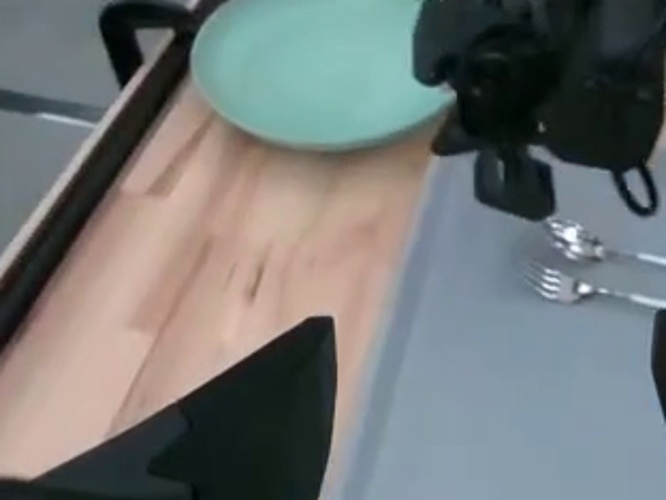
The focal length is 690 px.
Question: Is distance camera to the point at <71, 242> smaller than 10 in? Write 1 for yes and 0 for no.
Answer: 0

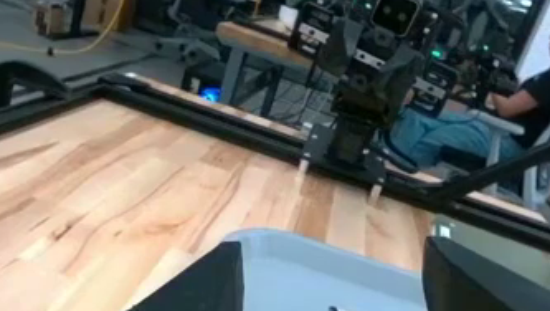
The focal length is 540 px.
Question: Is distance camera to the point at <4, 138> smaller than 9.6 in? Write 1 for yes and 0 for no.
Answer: 0

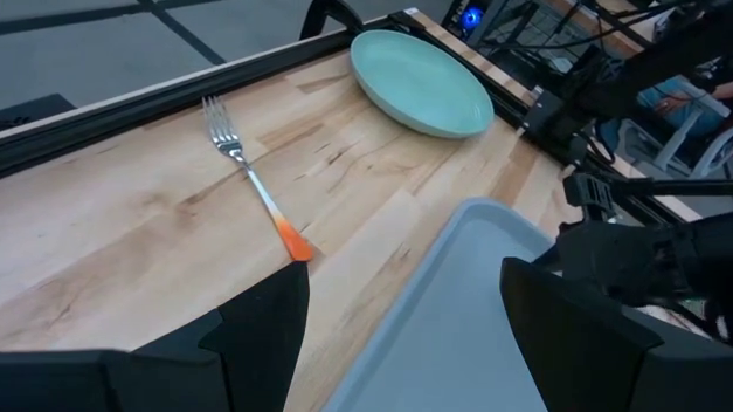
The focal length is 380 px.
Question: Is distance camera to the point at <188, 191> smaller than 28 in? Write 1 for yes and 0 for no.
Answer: 1

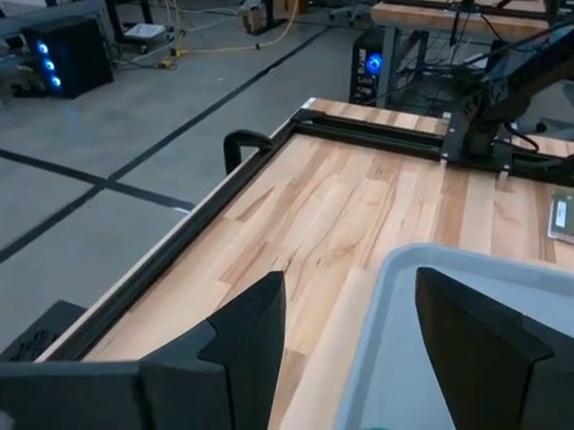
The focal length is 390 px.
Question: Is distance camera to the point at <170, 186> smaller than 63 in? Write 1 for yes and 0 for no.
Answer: 0

